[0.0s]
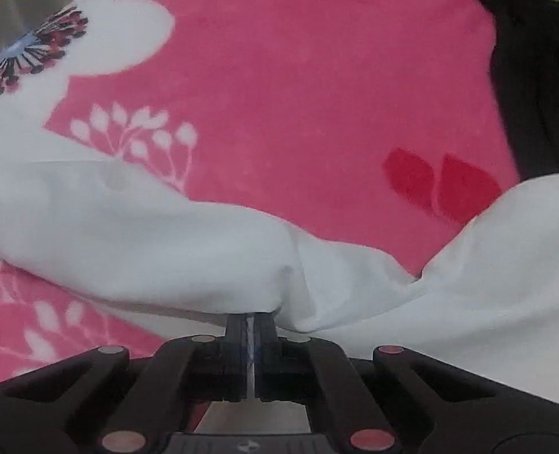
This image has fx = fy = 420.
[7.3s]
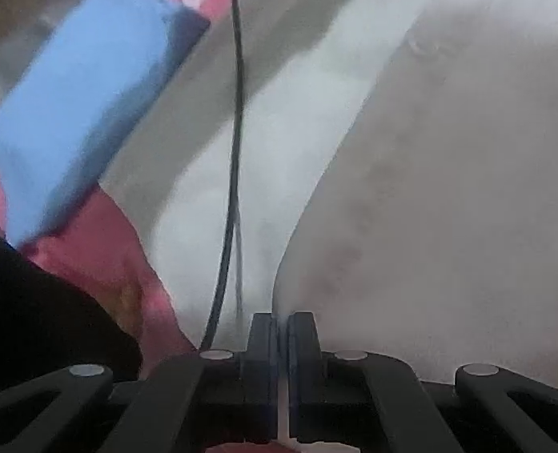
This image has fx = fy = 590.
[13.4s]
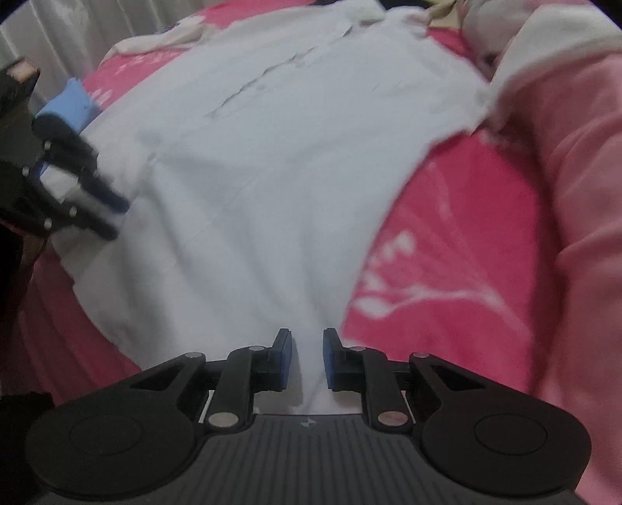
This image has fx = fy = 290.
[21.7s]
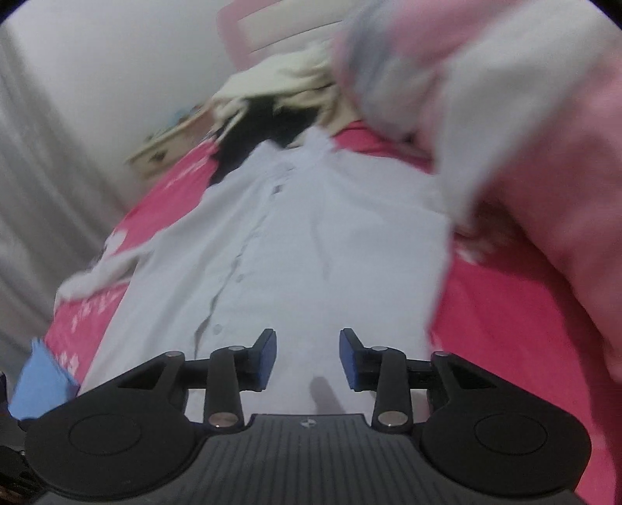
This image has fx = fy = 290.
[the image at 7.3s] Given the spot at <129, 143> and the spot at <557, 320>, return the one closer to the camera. the spot at <557, 320>
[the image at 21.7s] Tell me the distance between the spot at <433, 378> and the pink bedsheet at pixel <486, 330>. 13.2 centimeters
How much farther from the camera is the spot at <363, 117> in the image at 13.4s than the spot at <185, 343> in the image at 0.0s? 15.5 centimeters
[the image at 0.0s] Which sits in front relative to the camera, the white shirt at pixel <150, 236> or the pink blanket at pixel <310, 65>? the white shirt
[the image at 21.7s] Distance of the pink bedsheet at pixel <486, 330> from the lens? 17.8 centimeters
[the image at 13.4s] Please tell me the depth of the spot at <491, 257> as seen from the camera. 19.1 centimeters
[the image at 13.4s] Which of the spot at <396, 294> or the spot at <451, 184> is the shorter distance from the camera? the spot at <396, 294>
